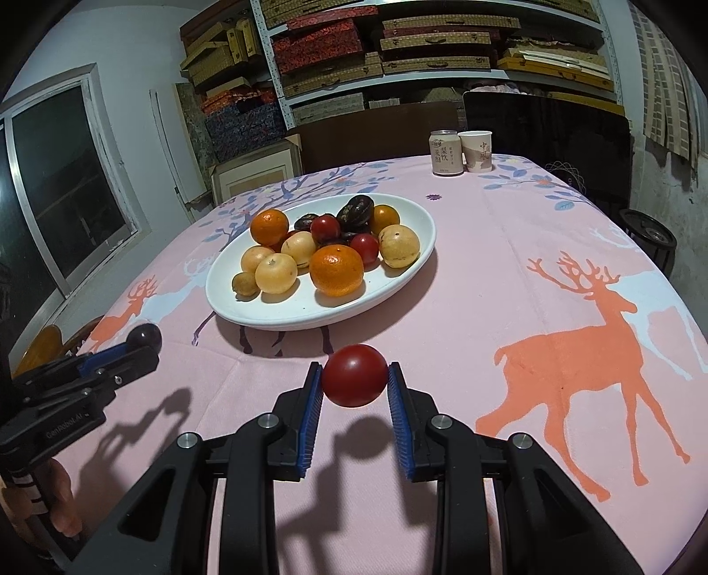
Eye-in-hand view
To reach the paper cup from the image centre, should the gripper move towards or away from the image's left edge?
away from
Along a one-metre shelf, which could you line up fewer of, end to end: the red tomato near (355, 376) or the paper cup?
the paper cup
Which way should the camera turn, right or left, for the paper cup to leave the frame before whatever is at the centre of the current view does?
left
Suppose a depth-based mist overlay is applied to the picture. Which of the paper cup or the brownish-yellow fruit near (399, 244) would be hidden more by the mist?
the paper cup
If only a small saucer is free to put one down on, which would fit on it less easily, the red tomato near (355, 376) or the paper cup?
the paper cup
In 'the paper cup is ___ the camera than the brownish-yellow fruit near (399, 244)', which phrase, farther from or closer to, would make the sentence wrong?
closer to
